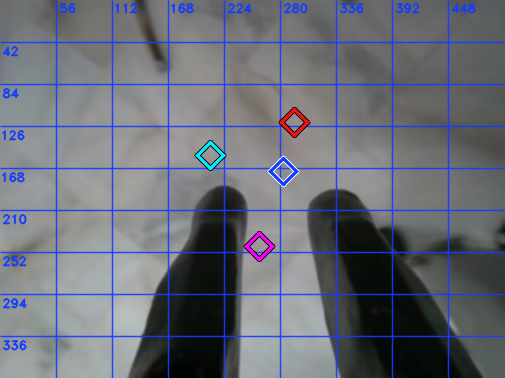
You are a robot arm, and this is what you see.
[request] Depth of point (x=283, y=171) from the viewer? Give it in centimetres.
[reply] 62.4
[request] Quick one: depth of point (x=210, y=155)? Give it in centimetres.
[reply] 65.3
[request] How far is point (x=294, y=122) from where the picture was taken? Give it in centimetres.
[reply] 62.0
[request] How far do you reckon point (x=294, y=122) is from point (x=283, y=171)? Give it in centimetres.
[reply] 9.5
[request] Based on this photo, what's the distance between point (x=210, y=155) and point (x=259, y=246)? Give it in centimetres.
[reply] 20.5
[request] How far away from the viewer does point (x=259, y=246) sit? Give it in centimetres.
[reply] 63.5
